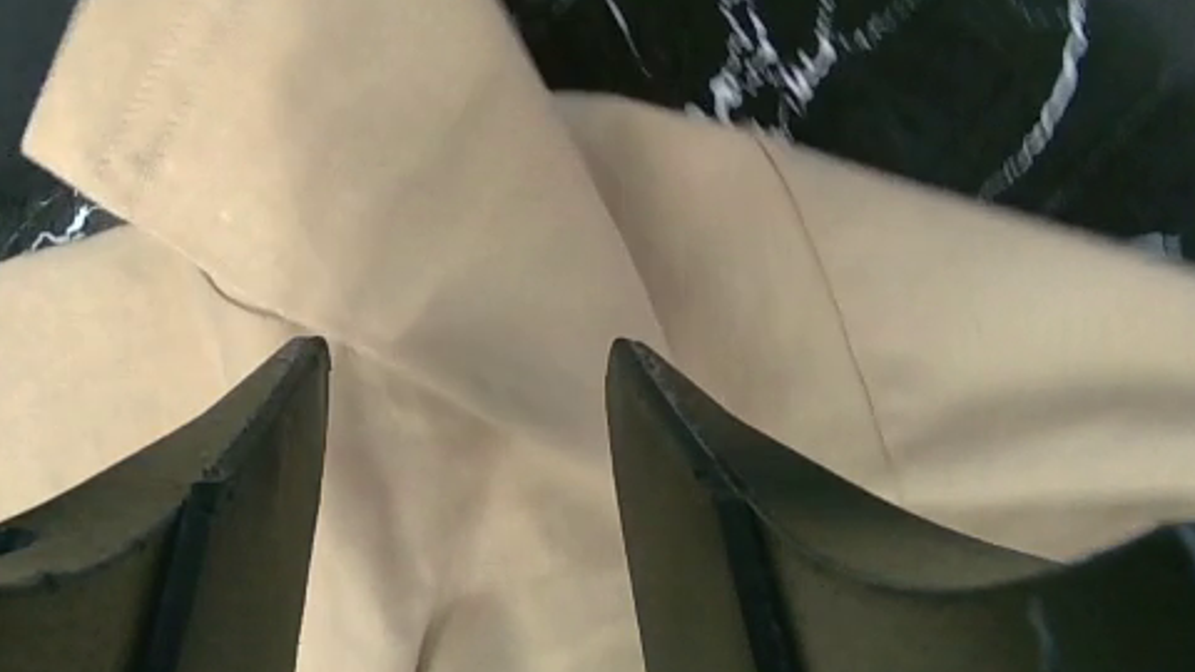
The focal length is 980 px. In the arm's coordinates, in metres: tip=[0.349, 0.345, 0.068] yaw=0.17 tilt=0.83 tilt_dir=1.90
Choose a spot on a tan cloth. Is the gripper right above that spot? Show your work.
Tan cloth: pixel (297, 90)
Where the gripper would land: (491, 338)
Offset right in the picture ≈ -0.030 m
Offset up in the picture ≈ 0.043 m
Picture right, in the arm's axes = (cos(yaw), sin(yaw)) = (cos(0.17), sin(0.17)) = (0.986, 0.169)
Picture up, in the arm's axes = (-sin(yaw), cos(yaw)) = (-0.169, 0.986)
Move = offset right · picture right + offset up · picture up = -0.030 · (0.986, 0.169) + 0.043 · (-0.169, 0.986) = (-0.037, 0.037) m
Goal = tip + move = (0.349, 0.345) + (-0.037, 0.037) = (0.312, 0.382) m
Distance to move = √((-0.037)² + 0.037²) = 0.052 m
Lined up (within 0.02 m)? 0.052 ≥ 0.02, so no
